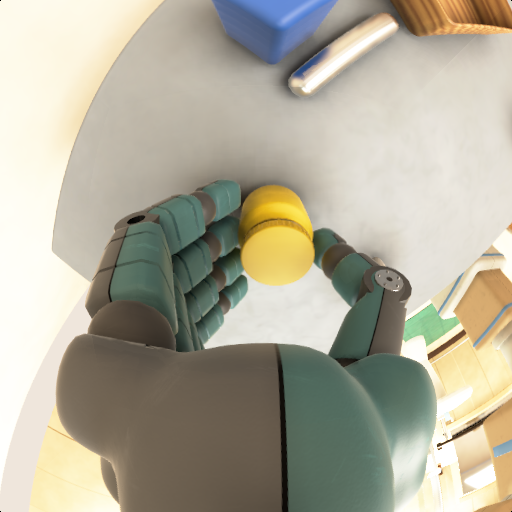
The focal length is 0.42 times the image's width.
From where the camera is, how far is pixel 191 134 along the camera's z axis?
15.2cm

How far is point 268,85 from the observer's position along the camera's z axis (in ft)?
0.42

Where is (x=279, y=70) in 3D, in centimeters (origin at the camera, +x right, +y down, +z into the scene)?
(1.8, -14.0, 12.1)

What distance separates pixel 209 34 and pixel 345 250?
0.20 metres

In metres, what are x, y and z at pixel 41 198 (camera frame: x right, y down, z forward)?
(-0.465, -0.125, 0.295)

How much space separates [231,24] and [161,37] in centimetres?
7.5

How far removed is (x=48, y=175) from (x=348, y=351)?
54.5cm

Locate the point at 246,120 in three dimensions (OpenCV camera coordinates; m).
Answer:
(-0.007, -0.105, 0.147)

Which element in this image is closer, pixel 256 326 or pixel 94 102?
pixel 94 102

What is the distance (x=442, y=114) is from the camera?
0.12 meters

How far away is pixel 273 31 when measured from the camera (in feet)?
0.20

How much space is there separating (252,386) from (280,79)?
0.18 metres

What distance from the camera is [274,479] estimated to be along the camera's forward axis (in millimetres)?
15

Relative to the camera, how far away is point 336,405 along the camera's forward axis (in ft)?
0.08

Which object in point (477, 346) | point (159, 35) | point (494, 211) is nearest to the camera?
point (159, 35)

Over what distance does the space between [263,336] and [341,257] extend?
212 millimetres

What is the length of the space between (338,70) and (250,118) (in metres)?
0.08

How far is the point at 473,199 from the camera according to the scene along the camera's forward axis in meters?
0.17

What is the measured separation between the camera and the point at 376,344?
0.246 feet

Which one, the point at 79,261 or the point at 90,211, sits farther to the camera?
the point at 79,261

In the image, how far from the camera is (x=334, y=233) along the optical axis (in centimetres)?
15.9

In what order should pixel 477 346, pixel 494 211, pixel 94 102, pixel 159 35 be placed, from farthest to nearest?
pixel 477 346
pixel 494 211
pixel 94 102
pixel 159 35

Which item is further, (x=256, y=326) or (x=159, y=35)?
(x=256, y=326)
